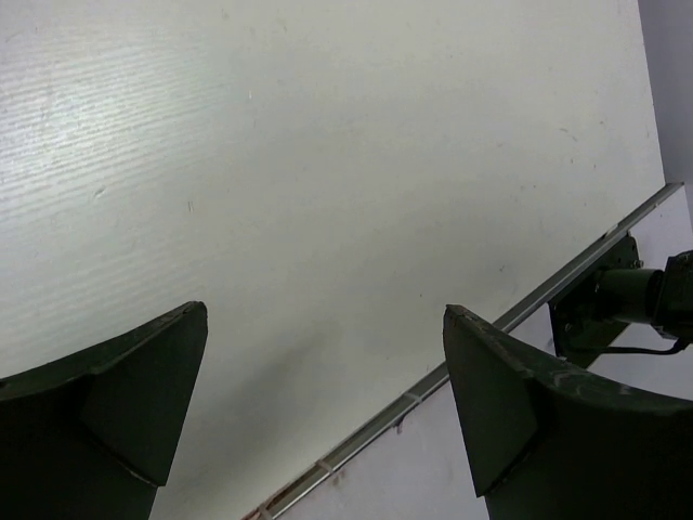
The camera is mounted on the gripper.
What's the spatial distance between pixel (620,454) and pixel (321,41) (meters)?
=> Estimated: 0.312 meters.
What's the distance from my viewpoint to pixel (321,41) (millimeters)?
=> Its depth is about 302 millimeters.
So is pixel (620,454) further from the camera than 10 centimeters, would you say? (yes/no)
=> no
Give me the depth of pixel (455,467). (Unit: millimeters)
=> About 387 millimeters.
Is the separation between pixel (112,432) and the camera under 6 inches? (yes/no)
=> yes
